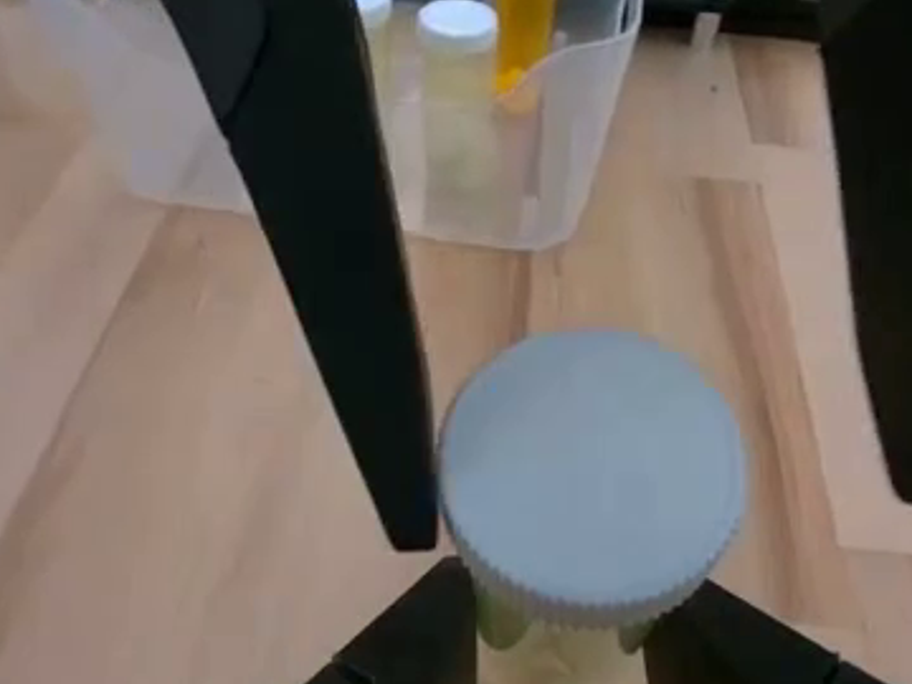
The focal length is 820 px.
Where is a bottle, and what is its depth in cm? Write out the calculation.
Pixel: (594, 507)
Opposite edges: (458, 546), (744, 470)
Size in the image = √((744 − 458)² + (546 − 470)²) = 296 px
True size ≈ 2.5 cm
Distance from the camera = focal length × true size ÷ size in the image = 820 × 2.5 ÷ 296 = 6.9 cm
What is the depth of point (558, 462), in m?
0.069
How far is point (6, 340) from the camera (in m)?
0.261
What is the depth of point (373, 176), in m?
0.063
